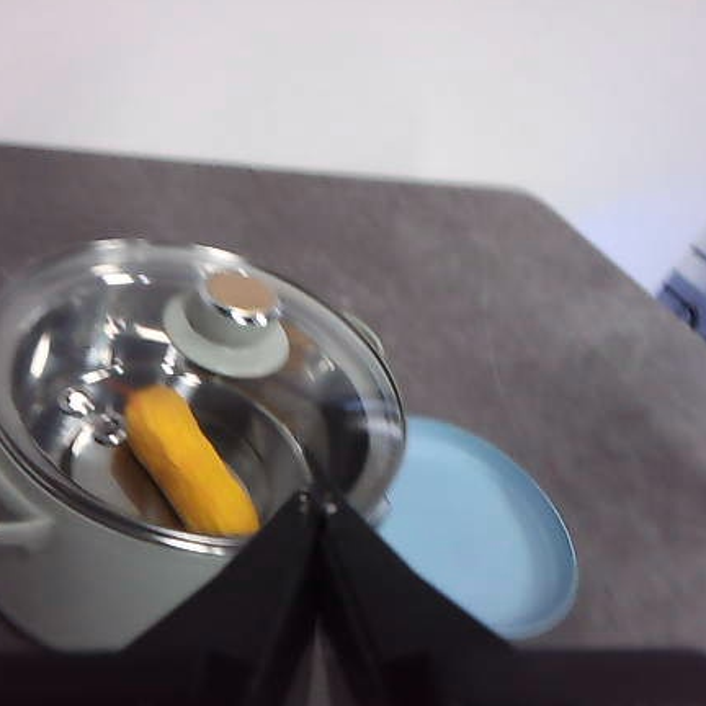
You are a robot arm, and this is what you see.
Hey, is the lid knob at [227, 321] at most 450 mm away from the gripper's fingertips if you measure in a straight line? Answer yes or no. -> yes
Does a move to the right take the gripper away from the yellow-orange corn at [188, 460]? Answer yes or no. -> yes
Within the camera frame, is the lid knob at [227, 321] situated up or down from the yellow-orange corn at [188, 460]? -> up
